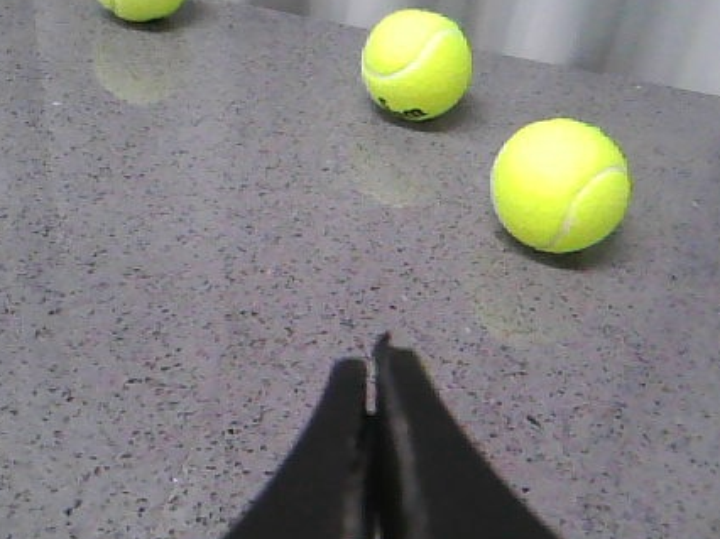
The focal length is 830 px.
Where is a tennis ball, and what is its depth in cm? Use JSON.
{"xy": [560, 174], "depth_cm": 39.0}
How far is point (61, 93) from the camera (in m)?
0.49
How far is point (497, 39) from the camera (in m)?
0.65
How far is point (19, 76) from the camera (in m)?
0.50
